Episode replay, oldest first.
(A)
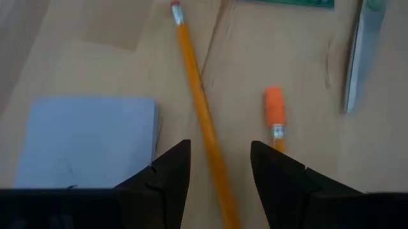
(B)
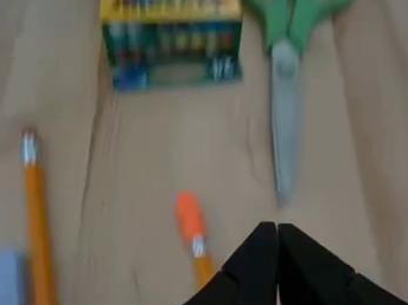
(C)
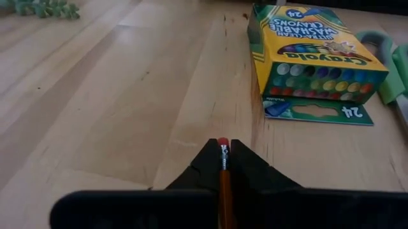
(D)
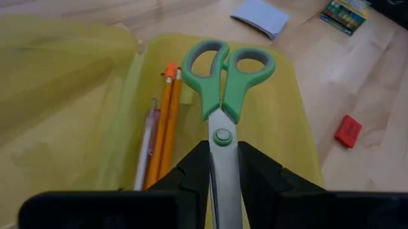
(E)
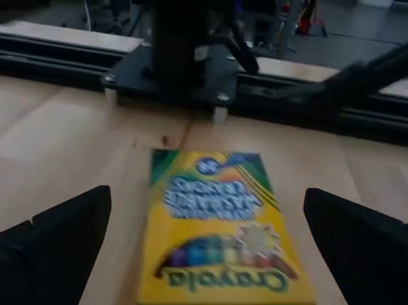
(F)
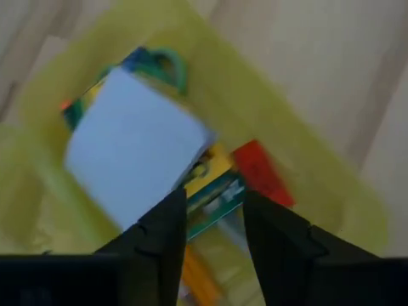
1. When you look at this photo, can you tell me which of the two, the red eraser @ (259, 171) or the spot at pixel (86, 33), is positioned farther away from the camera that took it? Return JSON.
{"value": "spot at pixel (86, 33)"}
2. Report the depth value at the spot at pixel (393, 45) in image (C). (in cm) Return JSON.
{"value_cm": 19.5}
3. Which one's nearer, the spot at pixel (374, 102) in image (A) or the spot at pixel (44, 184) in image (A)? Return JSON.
{"value": "spot at pixel (44, 184) in image (A)"}
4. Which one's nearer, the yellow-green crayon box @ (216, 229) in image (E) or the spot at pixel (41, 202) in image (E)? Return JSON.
{"value": "yellow-green crayon box @ (216, 229) in image (E)"}
